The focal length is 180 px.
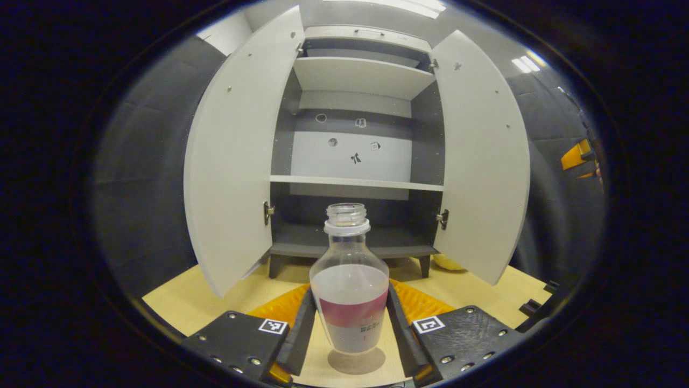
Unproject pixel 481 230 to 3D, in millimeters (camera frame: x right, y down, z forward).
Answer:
(283, 78, 268)

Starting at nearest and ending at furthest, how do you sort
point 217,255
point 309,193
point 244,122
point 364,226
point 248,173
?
point 364,226
point 217,255
point 244,122
point 248,173
point 309,193

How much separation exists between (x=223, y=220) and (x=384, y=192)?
22.41 inches

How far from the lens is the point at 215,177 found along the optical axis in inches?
7.36

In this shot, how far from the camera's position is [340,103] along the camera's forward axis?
633mm

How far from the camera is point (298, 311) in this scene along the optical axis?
90mm

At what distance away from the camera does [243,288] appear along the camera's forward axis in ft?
1.161

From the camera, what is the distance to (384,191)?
2.172 feet

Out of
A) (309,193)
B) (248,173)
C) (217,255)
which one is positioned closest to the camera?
(217,255)

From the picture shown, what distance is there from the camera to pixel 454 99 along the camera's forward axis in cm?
33.6

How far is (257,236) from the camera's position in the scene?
32.6 cm

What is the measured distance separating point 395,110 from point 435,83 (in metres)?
0.254

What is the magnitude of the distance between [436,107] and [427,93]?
11.6cm

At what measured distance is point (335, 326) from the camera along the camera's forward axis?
0.105m

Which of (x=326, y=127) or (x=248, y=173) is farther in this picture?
(x=326, y=127)

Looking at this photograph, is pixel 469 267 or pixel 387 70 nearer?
pixel 469 267

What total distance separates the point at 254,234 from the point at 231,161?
0.577 ft

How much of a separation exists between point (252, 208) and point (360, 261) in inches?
10.99

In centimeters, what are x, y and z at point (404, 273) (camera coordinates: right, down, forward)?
(19.6, 28.5, 49.2)

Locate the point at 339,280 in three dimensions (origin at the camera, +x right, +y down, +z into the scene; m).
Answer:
(-0.004, 0.063, 0.103)

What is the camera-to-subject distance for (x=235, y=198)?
24.6cm

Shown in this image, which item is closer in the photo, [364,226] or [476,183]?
[364,226]

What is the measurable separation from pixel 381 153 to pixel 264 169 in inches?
19.14
